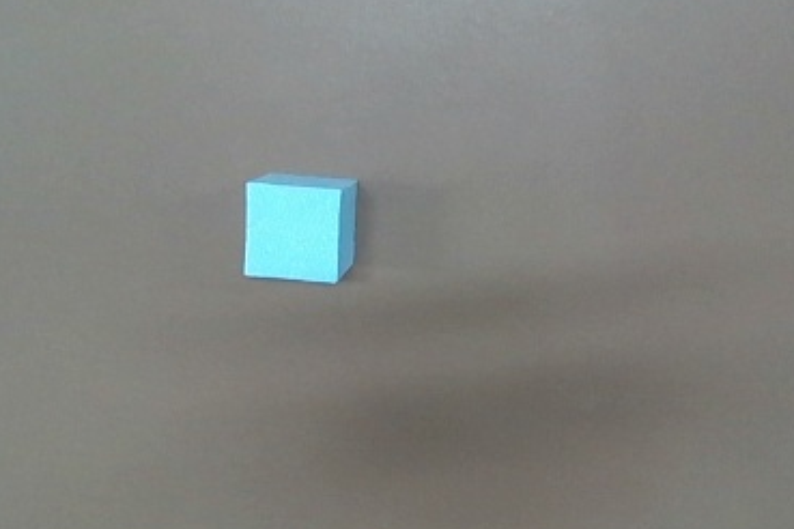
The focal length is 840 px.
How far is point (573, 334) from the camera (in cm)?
58.6
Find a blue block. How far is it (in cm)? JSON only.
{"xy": [300, 216], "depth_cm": 51.5}
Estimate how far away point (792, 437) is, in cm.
59.9
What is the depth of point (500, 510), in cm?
61.3
